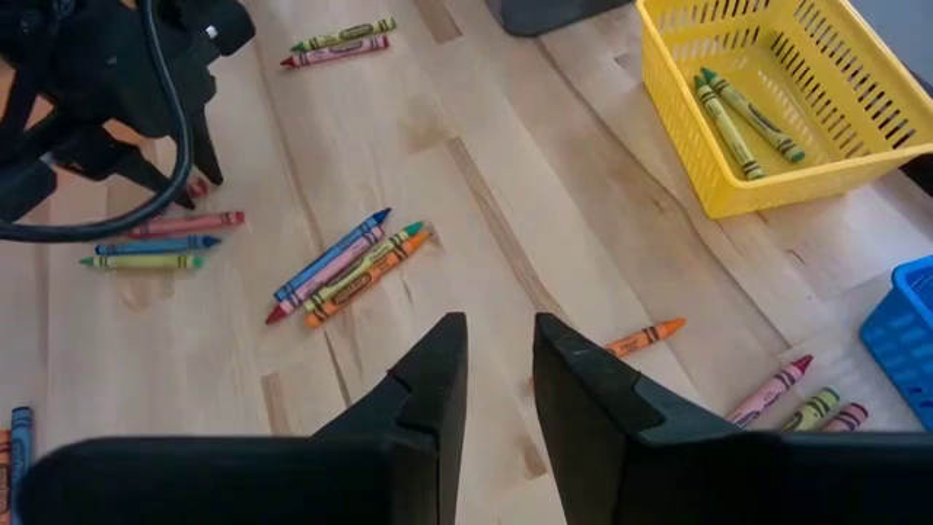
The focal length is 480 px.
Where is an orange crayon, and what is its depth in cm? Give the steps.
Pixel: (400, 254)
Opposite edges: (308, 324), (426, 232)
Span in pixels = √((426 − 308)² + (324 − 232)²) = 150 px
True span ≈ 9.1 cm
Depth = focal length × true span ÷ span in pixels = 480 × 9.1 ÷ 150 = 29.1 cm
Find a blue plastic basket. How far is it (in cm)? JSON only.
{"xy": [895, 333], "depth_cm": 21.6}
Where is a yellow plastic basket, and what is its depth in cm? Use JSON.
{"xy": [795, 50], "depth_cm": 30.9}
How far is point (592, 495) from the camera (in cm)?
7.3
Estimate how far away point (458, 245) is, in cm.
30.1
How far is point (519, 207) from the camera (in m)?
0.308
